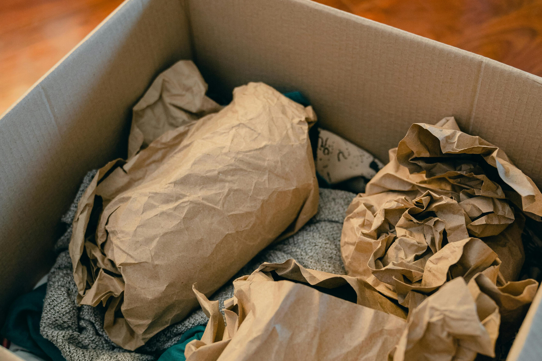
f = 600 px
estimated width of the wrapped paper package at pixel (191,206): 14.6 cm
